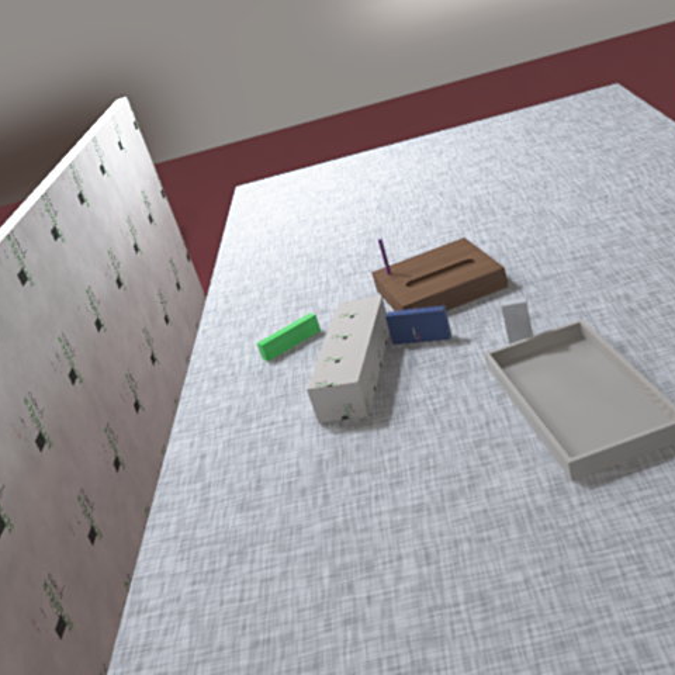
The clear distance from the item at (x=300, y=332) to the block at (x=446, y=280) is 9.9cm.
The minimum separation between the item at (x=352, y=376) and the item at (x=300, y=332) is 4.5cm.
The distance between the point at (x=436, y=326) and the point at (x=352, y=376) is 15.3cm.
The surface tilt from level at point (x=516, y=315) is 90 deg.
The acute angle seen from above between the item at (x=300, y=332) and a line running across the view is 35 deg.
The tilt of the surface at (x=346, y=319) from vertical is 90 deg.
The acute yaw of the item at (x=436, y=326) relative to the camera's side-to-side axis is 17 deg.
